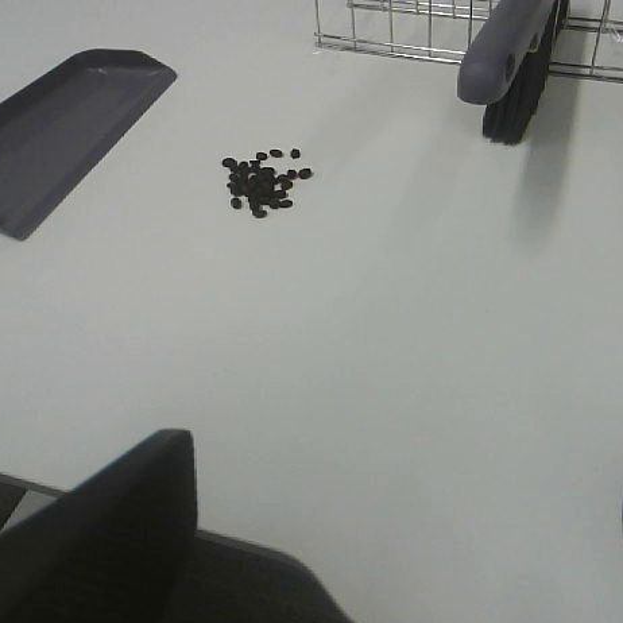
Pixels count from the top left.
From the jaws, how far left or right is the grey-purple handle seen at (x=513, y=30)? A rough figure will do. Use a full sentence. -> The left/right displacement of the grey-purple handle seen at (x=513, y=30) relative to the tool tip is 0.07 m right.
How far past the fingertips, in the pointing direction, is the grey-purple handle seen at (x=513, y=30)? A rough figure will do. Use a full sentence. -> Moving straight along its axis, the tool tip reaches the level of the grey-purple handle seen at (x=513, y=30) after 0.32 m.
